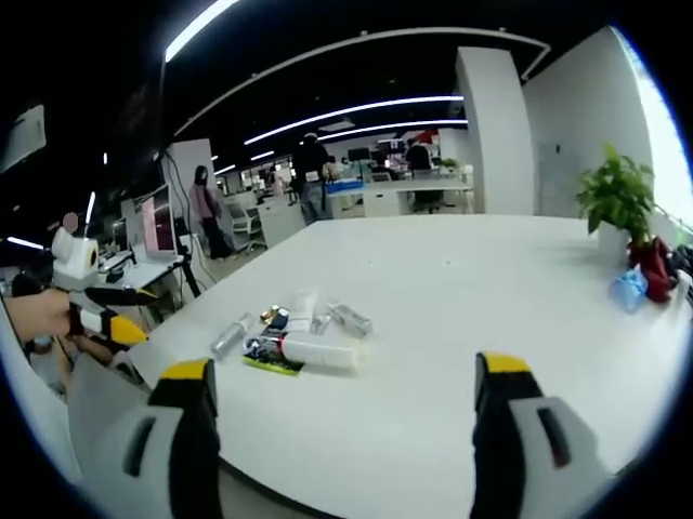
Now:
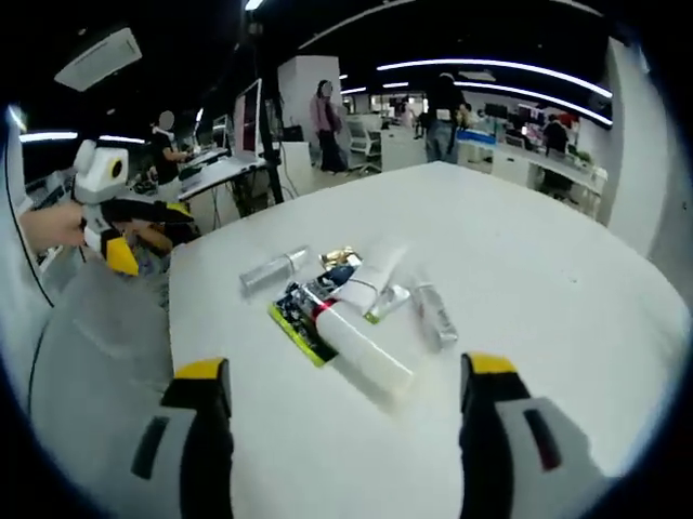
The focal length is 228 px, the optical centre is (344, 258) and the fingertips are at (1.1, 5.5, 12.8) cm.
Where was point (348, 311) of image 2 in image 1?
[298, 335]
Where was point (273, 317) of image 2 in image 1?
[248, 364]
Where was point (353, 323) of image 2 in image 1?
[306, 340]
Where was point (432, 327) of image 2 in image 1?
[353, 324]
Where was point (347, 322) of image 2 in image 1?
[301, 342]
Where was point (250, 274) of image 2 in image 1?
[216, 341]
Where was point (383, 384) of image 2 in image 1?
[343, 364]
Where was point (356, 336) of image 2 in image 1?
[312, 347]
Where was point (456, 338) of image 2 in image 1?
[370, 323]
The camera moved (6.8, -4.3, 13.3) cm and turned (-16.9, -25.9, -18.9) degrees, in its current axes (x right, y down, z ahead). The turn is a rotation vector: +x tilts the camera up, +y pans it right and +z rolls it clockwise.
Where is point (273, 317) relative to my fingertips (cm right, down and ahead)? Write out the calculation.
In image 1: (248, 364)
Lens distortion: too large to triangulate
Depth by eye ≈ 28.3 cm
Right of the camera ≈ -9.3 cm
Down from the camera ≈ 7.8 cm
Offset = (right, down, depth) − fingertips = (-9.3, 7.8, 28.3) − (1.1, 5.5, 12.8) = (-10.4, 2.3, 15.5) cm
Between the fingers? no
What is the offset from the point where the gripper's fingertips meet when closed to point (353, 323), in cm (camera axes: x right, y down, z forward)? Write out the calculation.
In image 1: (306, 340)
Lens distortion: small
Without the rotation = (306, 340) rotated by (16.9, 25.9, 18.9) degrees = (396, 271)
Shift in y = 271 − 323 = -52 px
Pixels from centre = 271 − 258 = 13 px
Depth = (focal length × move down − pixels from centre × move ahead) ÷ shift = (228 × (-4.3) − 13 × 13.3) ÷ (-52) = (-980.4 − 172.9) ÷ (-52) = -1153.3 ÷ (-52) = 22.2 cm
Right of the camera ≈ 0.9 cm
Down from the camera ≈ 6.6 cm
Offset = (right, down, depth) − fingertips = (0.9, 6.6, 22.2) − (1.1, 5.5, 12.8) = (-0.2, 1.1, 9.4) cm
Between the fingers? no
